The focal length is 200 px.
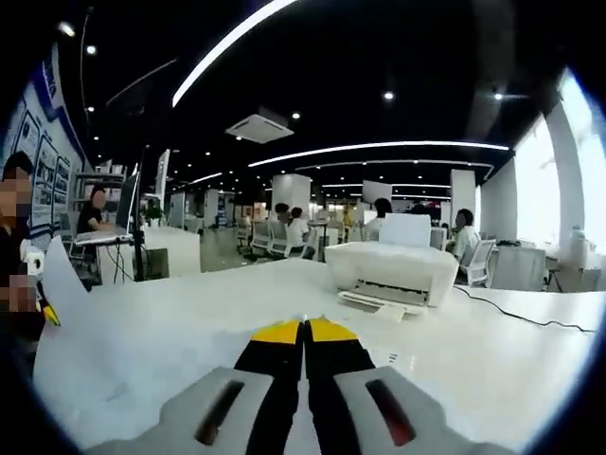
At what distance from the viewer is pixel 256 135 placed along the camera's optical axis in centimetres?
336.8

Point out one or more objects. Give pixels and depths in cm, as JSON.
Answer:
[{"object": "white printer", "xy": [390, 270], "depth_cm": 55.4}]

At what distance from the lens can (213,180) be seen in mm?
4985

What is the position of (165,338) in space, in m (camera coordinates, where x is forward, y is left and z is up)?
(0.270, 0.265, -0.208)

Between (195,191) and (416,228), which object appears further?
(195,191)

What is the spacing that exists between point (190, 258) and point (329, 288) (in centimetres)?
177.5

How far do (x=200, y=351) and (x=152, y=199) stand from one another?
3454 millimetres

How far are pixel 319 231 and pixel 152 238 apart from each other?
2903 mm

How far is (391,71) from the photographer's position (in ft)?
5.85

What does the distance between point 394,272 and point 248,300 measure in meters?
0.44

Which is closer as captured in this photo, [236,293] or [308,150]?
[236,293]

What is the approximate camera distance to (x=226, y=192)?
5.10 metres

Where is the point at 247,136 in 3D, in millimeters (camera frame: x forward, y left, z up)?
(3443, 1086, 1798)

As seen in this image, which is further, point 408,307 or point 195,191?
point 195,191

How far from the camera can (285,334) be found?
0.288 feet

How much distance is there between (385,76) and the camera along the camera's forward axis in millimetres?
1910

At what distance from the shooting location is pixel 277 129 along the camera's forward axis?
10.332ft

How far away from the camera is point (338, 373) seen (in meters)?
0.06
